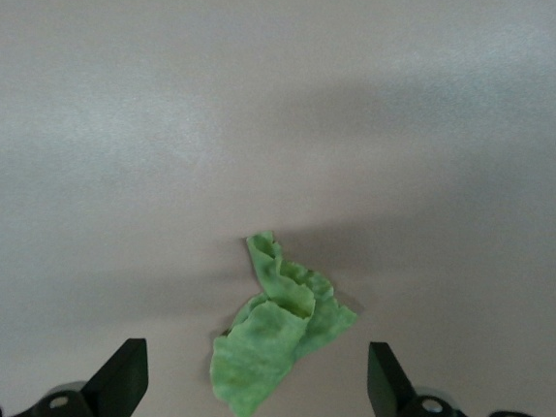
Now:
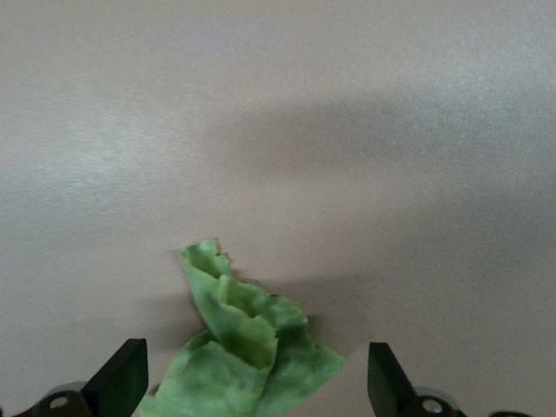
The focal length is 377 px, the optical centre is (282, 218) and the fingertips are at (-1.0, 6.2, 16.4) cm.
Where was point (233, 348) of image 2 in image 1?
[283, 305]
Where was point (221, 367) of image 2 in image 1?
[275, 317]
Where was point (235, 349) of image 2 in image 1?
[285, 306]
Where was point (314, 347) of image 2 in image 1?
[337, 307]
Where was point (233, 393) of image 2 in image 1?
[283, 334]
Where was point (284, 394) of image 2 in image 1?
[315, 337]
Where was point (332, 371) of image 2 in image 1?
[348, 324]
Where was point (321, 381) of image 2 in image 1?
[340, 330]
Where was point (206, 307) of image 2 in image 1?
[265, 277]
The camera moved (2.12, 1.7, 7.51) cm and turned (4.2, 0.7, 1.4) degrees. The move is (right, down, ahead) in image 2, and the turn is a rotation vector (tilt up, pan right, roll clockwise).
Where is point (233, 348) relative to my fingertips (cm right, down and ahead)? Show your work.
Same point in image 1: (283, 305)
Lens distortion: small
Without the rotation = (283, 305) rotated by (-4.2, -0.7, -1.4) degrees = (281, 335)
Shift in x = 281 - 233 = 48 px
Pixels from centre = 281 - 282 = -1 px
Depth = (focal length * move right - pixels from centre * move ahead) / shift = (377 * 2.12 - (-1) * 7.51) / 48 = (799.24 - (-7.51)) / 48 = 806.75 / 48 = 16.8 cm
Right of the camera = (x - centre x) * depth / focal length = (233 - 282) * 16.8 / 377 = -2.2 cm
Down from the camera = (y - centre y) * depth / focal length = (348 - 218) * 16.8 / 377 = 5.8 cm
From the fingertips = (right, down, depth) - fingertips = (-2.2, 5.8, 16.8) - (-1.0, 6.2, 16.4) = (-1.2, -0.4, 0.4) cm
If I closed now, would that point be between the fingertips? yes
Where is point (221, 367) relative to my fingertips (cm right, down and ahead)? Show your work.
Same point in image 1: (275, 317)
Lens distortion: small
Without the rotation = (275, 317) rotated by (-4.2, -0.7, -1.4) degrees = (273, 347)
Shift in x = 273 - 221 = 52 px
Pixels from centre = 273 - 282 = -9 px
Depth = (focal length * move right - pixels from centre * move ahead) / shift = (377 * 2.12 - (-9) * 7.51) / 52 = (799.24 - (-67.59)) / 52 = 866.83 / 52 = 16.7 cm
Right of the camera = (x - centre x) * depth / focal length = (221 - 282) * 16.7 / 377 = -2.7 cm
Down from the camera = (y - centre y) * depth / focal length = (367 - 218) * 16.7 / 377 = 6.6 cm
From the fingertips = (right, down, depth) - fingertips = (-2.7, 6.6, 16.7) - (-1.0, 6.2, 16.4) = (-1.7, 0.4, 0.3) cm
If I closed now, would that point be between the fingertips? yes
